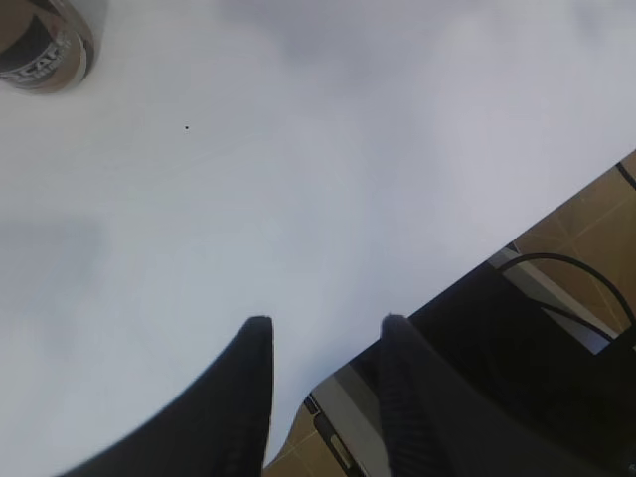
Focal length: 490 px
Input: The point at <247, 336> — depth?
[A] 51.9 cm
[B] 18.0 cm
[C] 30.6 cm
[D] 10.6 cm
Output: D
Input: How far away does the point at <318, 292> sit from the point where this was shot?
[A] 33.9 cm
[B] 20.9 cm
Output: A
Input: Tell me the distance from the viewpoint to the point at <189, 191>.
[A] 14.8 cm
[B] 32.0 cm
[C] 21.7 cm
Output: B
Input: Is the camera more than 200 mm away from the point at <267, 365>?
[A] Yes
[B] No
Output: B
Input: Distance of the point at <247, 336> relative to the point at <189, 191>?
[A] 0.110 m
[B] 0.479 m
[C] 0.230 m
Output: C
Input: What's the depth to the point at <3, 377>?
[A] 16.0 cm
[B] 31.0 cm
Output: B
